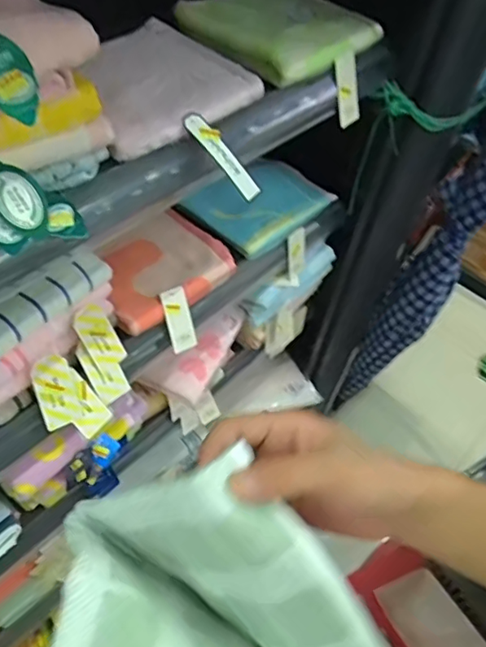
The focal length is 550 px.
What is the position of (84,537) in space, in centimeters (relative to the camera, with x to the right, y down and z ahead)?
(-10.3, 13.9, 35.1)

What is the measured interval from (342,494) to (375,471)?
0.078ft

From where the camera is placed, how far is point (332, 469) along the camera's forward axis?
1.014 feet

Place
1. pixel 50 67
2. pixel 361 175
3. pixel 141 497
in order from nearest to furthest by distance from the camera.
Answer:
pixel 141 497 → pixel 50 67 → pixel 361 175

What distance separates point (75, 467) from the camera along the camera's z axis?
0.683 m

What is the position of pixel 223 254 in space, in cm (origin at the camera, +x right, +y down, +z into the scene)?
(-2.7, -9.5, 75.3)

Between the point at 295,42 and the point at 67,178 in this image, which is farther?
the point at 295,42

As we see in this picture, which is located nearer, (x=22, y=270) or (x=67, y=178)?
(x=67, y=178)

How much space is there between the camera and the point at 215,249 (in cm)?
75.4

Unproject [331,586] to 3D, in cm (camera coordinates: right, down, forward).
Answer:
(4.9, 14.5, 30.3)

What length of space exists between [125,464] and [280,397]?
384 millimetres

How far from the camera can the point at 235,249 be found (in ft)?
2.568

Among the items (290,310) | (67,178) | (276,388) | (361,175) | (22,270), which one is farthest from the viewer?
(276,388)

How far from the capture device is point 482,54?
2.420 feet

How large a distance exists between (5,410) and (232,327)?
389mm

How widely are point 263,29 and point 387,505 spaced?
1.661 feet

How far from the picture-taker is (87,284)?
1.934 ft

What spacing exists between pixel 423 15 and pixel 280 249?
33.9 cm

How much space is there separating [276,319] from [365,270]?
250 millimetres

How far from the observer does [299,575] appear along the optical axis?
29.9 cm

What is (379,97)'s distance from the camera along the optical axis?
70.9 cm

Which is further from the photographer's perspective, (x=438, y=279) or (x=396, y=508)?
(x=438, y=279)

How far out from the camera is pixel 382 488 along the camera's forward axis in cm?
31.5
